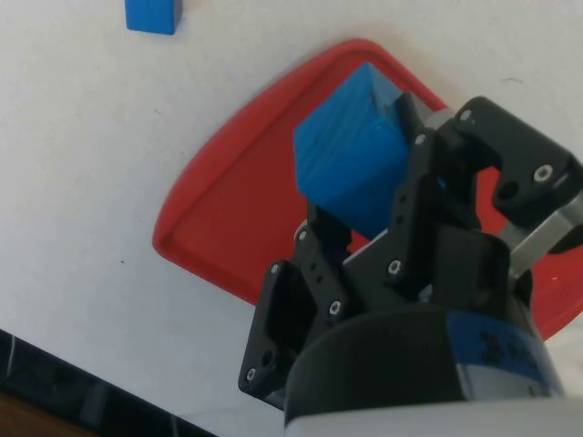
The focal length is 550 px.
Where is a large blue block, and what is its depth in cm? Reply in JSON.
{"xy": [147, 15], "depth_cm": 32.6}
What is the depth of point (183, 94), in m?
0.393
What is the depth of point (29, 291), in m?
0.537
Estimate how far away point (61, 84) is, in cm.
38.7
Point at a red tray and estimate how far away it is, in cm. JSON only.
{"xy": [233, 211], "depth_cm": 46.5}
